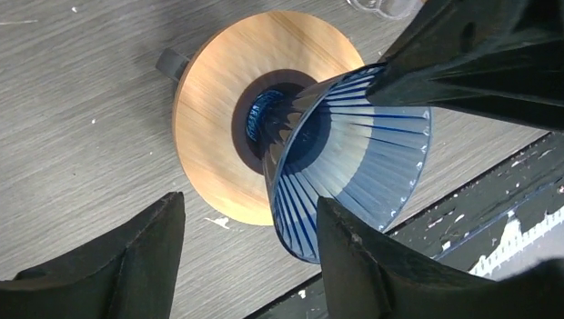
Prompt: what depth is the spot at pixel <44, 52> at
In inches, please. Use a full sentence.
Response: From the lens, the spot at pixel <44, 52> is about 9 in away.

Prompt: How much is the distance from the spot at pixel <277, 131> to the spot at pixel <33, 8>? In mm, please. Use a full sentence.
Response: The segment joining the spot at pixel <277, 131> and the spot at pixel <33, 8> has a length of 181 mm.

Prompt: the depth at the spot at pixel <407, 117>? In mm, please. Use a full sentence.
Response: Seen from the camera, the spot at pixel <407, 117> lies at a depth of 188 mm.

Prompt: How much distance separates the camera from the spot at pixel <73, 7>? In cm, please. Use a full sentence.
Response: The spot at pixel <73, 7> has a depth from the camera of 24 cm.

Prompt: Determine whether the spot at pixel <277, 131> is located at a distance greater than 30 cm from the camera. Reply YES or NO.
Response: NO

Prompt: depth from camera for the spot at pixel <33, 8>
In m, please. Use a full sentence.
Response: The camera sees the spot at pixel <33, 8> at a depth of 0.23 m.

